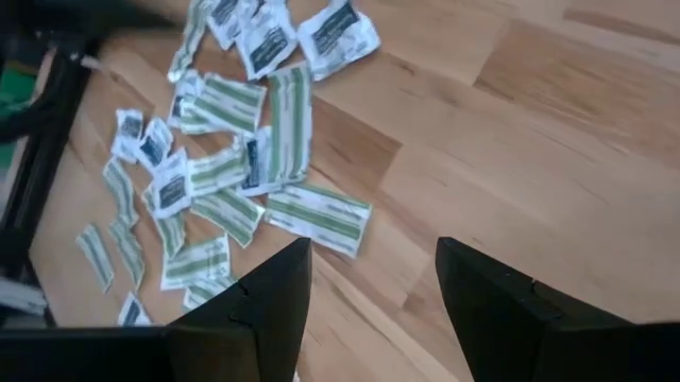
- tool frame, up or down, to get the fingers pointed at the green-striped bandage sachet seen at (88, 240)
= down
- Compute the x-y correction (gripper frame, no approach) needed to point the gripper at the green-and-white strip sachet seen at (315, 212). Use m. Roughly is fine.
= left: 0.03 / down: 0.04
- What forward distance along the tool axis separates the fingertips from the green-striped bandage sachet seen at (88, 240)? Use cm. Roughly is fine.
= 26
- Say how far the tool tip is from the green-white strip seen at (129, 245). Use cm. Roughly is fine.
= 34
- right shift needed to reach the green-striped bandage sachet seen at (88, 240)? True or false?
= false
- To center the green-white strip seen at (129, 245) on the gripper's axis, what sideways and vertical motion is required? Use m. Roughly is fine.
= left: 0.23 / down: 0.12
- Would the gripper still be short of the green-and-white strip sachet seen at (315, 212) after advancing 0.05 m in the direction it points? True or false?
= true
